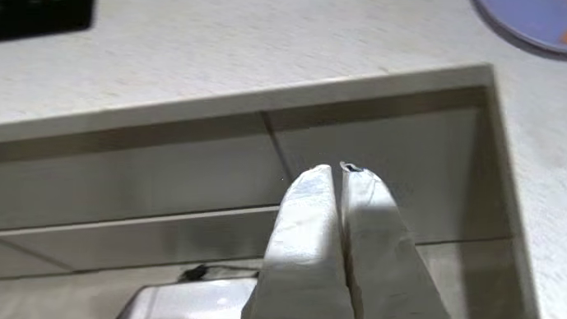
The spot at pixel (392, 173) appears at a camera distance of 72.3 centimetres.
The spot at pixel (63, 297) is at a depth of 131.6 centimetres.
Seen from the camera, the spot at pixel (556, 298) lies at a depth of 40.1 centimetres.
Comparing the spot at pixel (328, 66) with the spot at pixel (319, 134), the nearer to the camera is the spot at pixel (328, 66).
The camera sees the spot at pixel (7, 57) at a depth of 60.0 centimetres.
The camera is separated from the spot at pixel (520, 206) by 43.3 centimetres.
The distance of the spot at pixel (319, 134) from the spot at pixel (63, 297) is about 99.6 centimetres.
